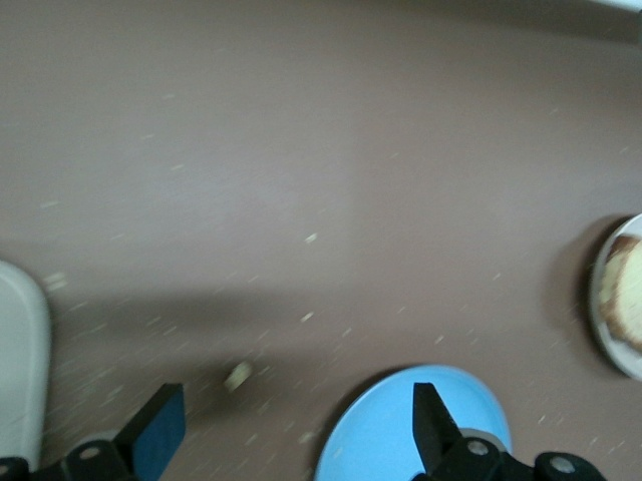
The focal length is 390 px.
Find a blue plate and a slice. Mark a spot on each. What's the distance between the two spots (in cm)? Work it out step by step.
Blue plate: pixel (371, 446), depth ≈ 35.9 cm
Slice: pixel (620, 291), depth ≈ 39.2 cm
Difference across the image ≈ 29.3 cm
Depth difference = 39.2 - 35.9 = 3.3 cm
Straight-line distance = sqrt(difference across the image^2 + depth difference^2) = sqrt(29.3^2 + 3.3^2) = 29.5 cm
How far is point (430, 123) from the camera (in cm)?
38.4
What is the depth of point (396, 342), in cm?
37.3
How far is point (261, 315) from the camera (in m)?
0.335
